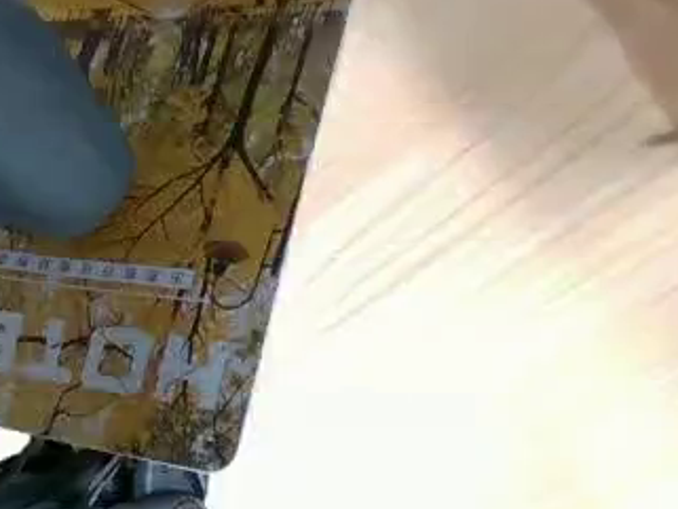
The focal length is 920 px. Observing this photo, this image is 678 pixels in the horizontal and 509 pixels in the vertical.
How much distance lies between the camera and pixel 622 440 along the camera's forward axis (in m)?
0.352

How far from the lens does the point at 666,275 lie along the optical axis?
30.3cm

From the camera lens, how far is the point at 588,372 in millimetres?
324

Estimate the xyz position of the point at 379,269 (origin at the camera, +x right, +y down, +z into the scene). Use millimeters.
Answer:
(10, 5, 272)

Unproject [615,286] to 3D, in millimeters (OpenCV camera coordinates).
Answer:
(80, 11, 300)

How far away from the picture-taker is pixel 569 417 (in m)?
0.337

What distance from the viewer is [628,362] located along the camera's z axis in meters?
0.325

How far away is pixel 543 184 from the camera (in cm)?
26.8

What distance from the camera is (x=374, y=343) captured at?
291mm

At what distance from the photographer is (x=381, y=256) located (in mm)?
269

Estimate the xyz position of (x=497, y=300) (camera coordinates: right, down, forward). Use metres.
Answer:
(0.045, 0.015, 0.292)

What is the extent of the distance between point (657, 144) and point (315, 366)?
11.1cm

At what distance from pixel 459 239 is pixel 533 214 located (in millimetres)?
21

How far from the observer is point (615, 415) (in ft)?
1.120

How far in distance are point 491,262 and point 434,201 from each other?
0.105ft
